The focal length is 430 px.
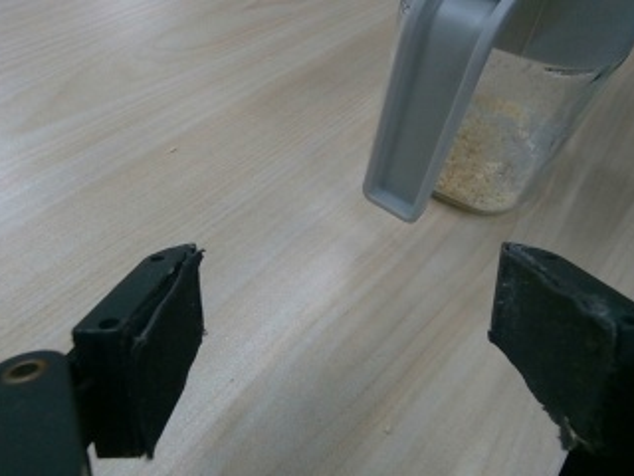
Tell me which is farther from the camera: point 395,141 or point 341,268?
point 341,268

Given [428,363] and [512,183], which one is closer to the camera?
[428,363]

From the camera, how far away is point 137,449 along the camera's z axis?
2.59 inches

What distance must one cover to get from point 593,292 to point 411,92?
0.072 m

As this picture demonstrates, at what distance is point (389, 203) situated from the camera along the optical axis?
0.145 meters

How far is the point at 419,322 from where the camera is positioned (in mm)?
147

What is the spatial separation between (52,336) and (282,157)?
0.112 m

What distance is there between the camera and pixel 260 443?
0.120m

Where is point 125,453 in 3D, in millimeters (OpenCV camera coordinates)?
(-30, 33, 66)

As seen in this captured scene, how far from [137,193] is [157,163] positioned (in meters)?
0.018

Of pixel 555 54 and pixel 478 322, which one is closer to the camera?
pixel 555 54

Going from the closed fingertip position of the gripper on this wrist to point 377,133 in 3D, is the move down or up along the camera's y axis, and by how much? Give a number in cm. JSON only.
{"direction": "up", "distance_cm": 4.0}

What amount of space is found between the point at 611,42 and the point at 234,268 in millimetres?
135

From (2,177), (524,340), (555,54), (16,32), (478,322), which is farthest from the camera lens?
(16,32)

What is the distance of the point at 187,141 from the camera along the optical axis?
0.194 m

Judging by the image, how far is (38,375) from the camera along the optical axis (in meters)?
0.060

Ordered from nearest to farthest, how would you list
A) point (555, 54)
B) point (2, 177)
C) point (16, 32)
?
1. point (555, 54)
2. point (2, 177)
3. point (16, 32)

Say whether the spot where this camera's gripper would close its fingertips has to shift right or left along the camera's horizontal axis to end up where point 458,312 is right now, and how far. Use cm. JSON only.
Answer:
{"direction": "right", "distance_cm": 4.0}

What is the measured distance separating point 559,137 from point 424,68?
66 millimetres

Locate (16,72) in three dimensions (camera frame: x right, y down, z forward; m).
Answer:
(-0.153, -0.085, 0.217)

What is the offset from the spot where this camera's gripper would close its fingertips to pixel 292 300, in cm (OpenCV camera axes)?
(-1.8, 1.4, 3.5)

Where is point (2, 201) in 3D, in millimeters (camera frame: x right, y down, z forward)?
(-122, -14, 166)

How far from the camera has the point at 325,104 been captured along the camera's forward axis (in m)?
0.219

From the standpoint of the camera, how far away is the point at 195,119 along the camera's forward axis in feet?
0.669

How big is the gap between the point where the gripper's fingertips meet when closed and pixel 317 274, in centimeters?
4.4

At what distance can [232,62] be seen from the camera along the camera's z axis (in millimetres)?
237

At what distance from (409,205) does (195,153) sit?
100 millimetres
